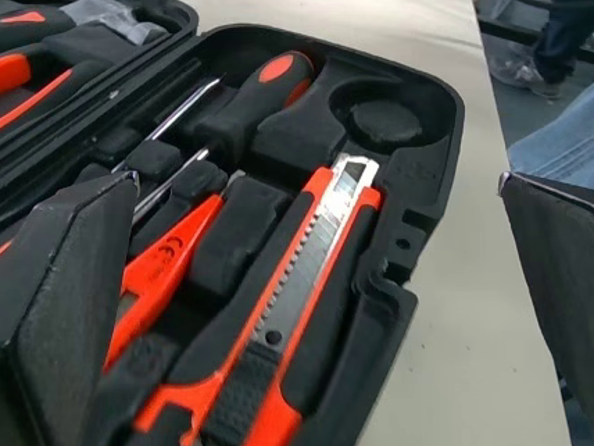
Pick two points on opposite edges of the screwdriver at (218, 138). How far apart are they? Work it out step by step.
Physical size ≈ 2.2 cm
Opposite edges: (202, 122), (238, 158)
Size in pixels = √((238 − 202)² + (158 − 122)²) = 51 px
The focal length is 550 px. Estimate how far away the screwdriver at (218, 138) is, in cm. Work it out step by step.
Depth = focal length × physical size / size in pixels = 550 × 2.2 / 51 = 23.7 cm
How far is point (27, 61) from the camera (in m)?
0.262
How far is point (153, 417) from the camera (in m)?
0.137
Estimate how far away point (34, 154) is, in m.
0.203
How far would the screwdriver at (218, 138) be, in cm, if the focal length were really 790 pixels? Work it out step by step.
Depth = focal length × physical size / size in pixels = 790 × 2.2 / 51 = 34.1 cm
